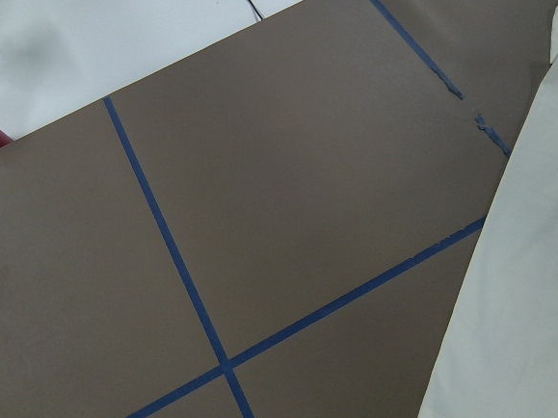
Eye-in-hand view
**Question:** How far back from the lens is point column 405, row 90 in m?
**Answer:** Estimated at 0.576 m.

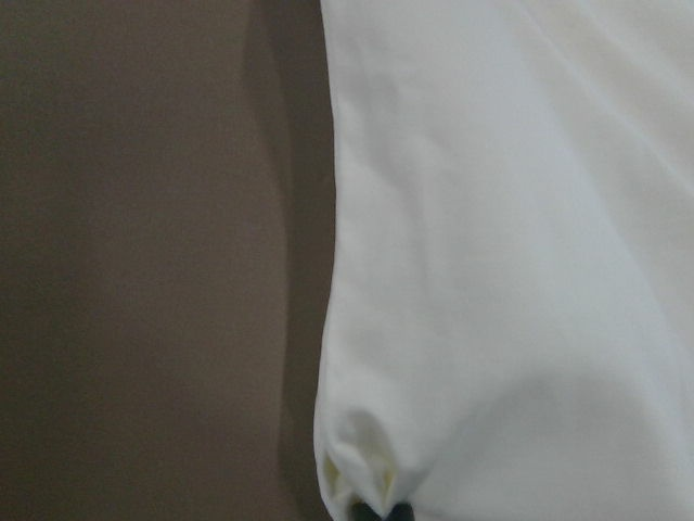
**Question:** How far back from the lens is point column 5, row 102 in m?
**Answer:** Estimated at 0.173 m.

